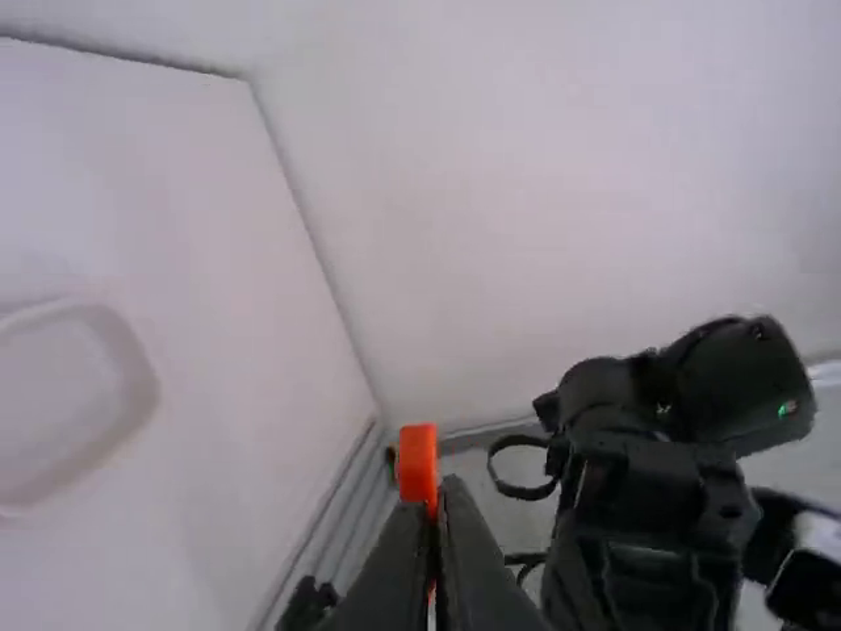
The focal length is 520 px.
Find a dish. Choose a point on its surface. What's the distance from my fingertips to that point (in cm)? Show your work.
Where the fingertips would meet: pixel (434, 506), depth ≈ 9.5 cm
Dish: pixel (67, 395), depth ≈ 46.0 cm
Ahead = object depth - fingertip depth = 46.0 - 9.5 = 36.5 cm
Right of the fingertips ≈ -33.0 cm
Down from the fingertips ≈ 3.3 cm
Total distance = √(ahead² + right² + down²) = √(36.5² + (-33.0)² + 3.3²) = 49.3 cm
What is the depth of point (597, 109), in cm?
82.0
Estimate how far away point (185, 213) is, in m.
0.677
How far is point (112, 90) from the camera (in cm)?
60.8
